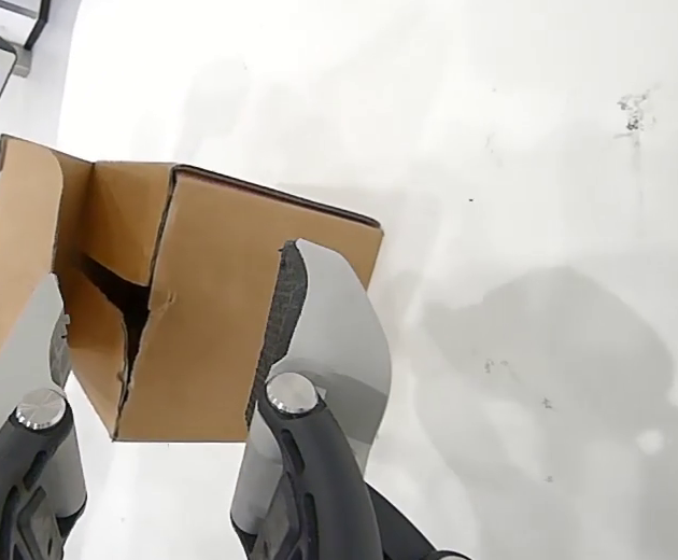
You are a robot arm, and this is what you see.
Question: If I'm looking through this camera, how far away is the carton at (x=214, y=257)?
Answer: 143 mm

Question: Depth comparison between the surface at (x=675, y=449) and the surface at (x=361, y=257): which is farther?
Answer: the surface at (x=361, y=257)

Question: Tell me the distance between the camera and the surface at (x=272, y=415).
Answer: 85 mm

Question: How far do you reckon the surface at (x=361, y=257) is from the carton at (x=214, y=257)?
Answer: 55 mm

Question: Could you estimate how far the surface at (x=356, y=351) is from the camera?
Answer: 100 mm

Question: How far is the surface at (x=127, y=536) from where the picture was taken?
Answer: 287 mm

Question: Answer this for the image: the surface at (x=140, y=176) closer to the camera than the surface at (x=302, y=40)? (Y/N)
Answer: Y

